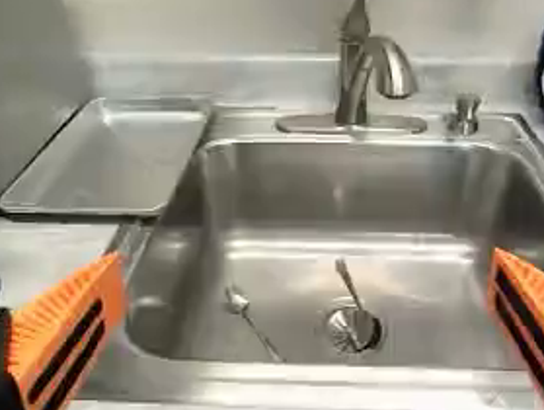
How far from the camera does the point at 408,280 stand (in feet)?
2.488

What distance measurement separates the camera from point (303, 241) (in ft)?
2.647

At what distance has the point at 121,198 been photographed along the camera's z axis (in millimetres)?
642

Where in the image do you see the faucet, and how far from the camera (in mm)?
(357, 81), 666 mm

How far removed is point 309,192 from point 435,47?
0.331m

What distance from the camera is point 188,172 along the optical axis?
26.48 inches

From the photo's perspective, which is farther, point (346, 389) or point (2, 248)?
point (2, 248)

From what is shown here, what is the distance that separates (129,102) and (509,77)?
663mm

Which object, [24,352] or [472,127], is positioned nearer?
[24,352]

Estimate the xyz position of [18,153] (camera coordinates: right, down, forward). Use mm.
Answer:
(-345, -73, 650)

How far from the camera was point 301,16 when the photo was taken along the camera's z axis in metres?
0.750

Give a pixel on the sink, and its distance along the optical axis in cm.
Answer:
[334,182], 75.4 cm

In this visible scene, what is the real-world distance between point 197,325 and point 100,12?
53.9 centimetres

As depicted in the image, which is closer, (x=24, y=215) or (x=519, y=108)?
(x=24, y=215)

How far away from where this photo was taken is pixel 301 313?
2.414 feet

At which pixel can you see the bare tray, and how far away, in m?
[114, 161], 0.714 m

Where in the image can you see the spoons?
[348, 282]

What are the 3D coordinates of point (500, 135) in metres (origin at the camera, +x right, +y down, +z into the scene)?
(0.363, -0.110, 0.709)

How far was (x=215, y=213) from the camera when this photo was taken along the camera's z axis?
0.769 metres

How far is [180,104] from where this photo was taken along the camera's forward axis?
0.809 meters

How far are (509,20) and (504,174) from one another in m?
0.262
